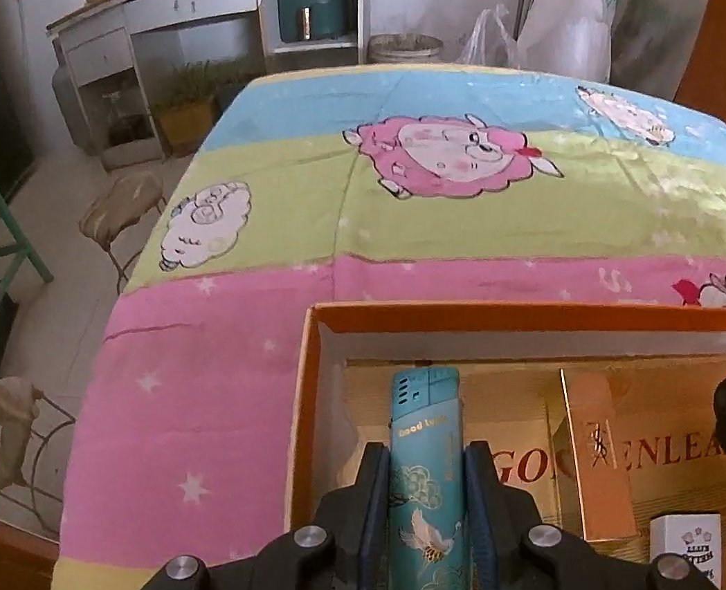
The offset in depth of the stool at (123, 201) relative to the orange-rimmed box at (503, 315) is 80.4 centimetres.
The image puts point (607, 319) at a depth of 13.1 centimetres.
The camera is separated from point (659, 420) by 12.8 centimetres.
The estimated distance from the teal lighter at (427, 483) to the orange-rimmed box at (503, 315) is 5.9 centimetres.
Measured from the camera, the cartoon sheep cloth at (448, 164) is 24.4 centimetres away.
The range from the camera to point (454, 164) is 24.4 centimetres.
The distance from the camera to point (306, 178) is 24.4 centimetres.
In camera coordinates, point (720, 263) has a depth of 18.4 centimetres.
